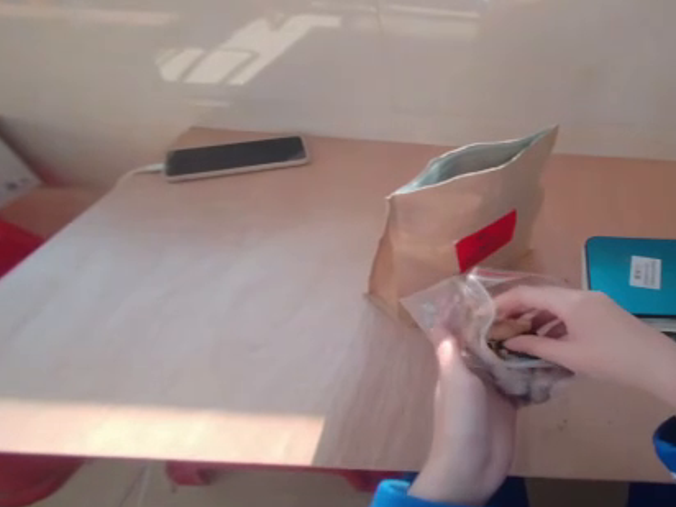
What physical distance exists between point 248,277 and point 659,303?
1.345 ft

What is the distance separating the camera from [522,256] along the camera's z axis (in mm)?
555

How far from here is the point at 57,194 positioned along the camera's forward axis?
105.4cm

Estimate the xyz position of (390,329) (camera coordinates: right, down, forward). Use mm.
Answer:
(52, 95, 530)

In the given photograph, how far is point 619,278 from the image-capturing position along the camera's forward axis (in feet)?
1.547

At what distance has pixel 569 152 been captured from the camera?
696mm

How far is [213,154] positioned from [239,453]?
1.548 feet

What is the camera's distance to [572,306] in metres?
0.306

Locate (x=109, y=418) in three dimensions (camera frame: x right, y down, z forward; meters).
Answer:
(-0.152, 0.159, 0.525)

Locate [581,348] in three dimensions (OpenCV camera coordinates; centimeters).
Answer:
(14.3, 8.1, 30.5)

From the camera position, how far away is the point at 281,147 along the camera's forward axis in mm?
778

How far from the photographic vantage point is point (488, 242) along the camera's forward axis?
0.457m

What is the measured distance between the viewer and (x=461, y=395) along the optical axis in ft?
1.111

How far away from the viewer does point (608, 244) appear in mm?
515
